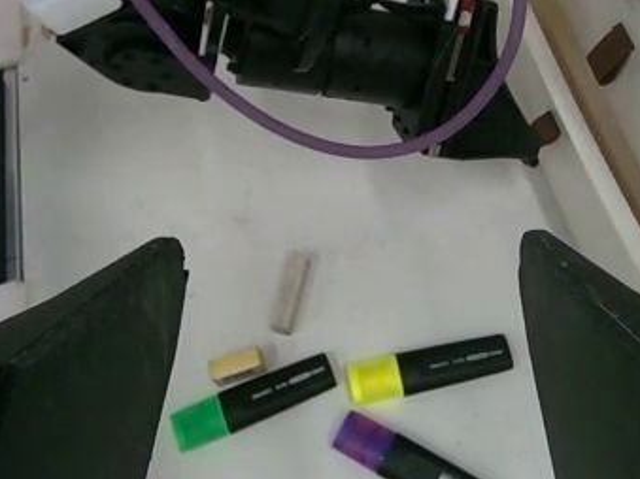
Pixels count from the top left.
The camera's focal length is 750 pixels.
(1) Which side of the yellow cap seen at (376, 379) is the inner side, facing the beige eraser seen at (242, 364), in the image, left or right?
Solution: left
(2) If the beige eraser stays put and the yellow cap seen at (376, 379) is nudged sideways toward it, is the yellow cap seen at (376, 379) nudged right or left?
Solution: left
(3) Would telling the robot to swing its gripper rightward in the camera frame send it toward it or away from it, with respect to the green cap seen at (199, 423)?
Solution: away from it
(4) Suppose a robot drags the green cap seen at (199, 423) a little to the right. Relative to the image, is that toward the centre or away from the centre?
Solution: toward the centre
